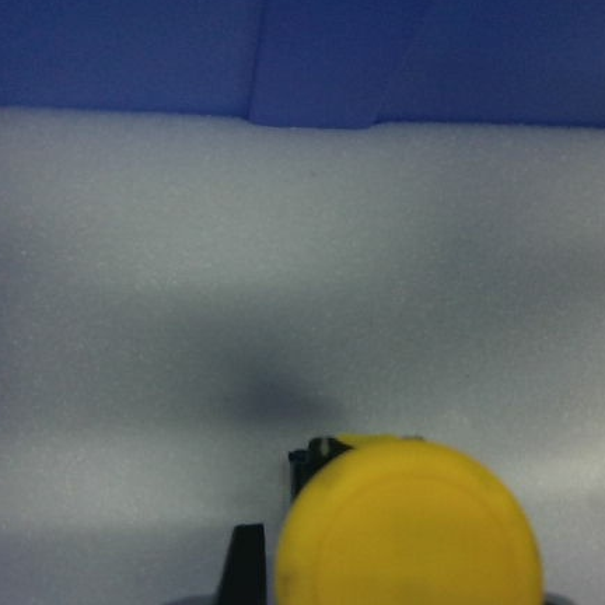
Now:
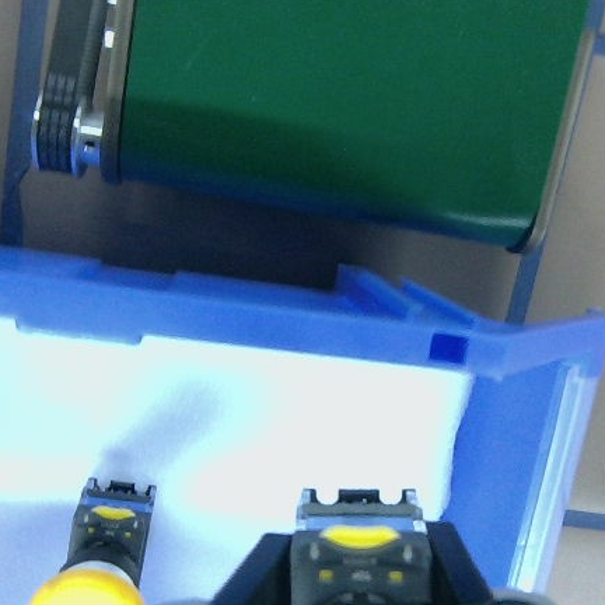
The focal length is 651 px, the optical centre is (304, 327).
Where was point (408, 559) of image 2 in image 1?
moved
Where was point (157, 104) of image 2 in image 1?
out of view
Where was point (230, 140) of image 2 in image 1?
out of view
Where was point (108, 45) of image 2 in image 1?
out of view
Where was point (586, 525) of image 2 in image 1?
out of view
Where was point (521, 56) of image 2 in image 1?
out of view
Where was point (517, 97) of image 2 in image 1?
out of view
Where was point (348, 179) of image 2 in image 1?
out of view
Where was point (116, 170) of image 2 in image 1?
out of view
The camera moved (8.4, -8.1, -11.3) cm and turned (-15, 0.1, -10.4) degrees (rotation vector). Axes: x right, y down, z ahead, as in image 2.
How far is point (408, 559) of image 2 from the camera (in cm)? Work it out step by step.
Same point in image 1: it moved, so can't triangulate
Depth by eye ≈ 13.6 cm
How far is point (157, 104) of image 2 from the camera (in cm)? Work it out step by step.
Same point in image 1: out of view, so can't triangulate
Depth by eye ≈ 21.4 cm
